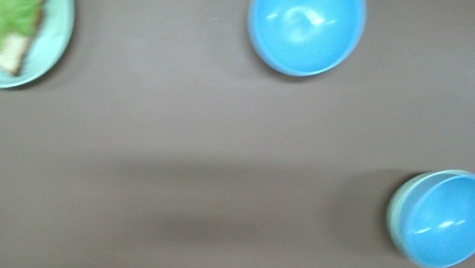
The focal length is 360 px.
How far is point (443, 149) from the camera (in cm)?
50.8
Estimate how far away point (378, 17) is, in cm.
47.1
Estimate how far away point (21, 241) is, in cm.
53.4
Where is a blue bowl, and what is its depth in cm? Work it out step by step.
Position in the image: (308, 6)
Endpoints: (248, 16), (365, 16)
Size in the image = 365 − 248 = 117 px
Real size ≈ 14.7 cm
Distance = focal length × real size ÷ size in the image = 360 × 14.7 ÷ 117 = 45.2 cm
